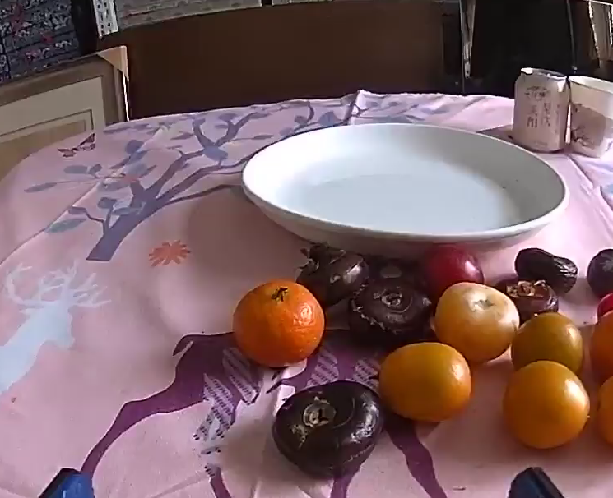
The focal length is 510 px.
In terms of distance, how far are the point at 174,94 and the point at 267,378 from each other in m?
1.166

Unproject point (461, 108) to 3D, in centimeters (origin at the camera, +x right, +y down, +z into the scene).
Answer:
(21.2, -20.0, 66.3)

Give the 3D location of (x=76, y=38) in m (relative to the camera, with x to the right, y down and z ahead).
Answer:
(-0.638, -0.626, 1.253)

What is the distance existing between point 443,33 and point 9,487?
4.283 feet

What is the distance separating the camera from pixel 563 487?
16.8cm

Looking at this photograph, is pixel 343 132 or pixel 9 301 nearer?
pixel 9 301

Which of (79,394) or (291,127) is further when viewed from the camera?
(291,127)

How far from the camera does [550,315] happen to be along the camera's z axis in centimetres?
22.1

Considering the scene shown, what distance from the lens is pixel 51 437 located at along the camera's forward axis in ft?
0.698

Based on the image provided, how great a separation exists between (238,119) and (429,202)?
0.348m

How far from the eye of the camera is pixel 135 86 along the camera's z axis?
1246mm

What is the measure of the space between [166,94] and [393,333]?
1.178 meters

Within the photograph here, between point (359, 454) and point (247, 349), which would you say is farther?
point (247, 349)

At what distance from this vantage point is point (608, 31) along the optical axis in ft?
7.259

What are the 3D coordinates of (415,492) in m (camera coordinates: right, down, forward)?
(0.044, 0.094, 0.179)

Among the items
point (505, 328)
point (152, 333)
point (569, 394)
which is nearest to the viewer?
point (569, 394)

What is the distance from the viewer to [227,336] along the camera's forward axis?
0.901 feet

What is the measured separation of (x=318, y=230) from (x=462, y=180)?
19.0cm

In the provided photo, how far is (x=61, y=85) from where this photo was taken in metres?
1.185

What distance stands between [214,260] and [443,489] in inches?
8.77

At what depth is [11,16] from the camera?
1.200 meters

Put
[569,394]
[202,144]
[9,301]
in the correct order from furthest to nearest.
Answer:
[202,144] → [9,301] → [569,394]

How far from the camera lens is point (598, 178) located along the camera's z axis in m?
0.446
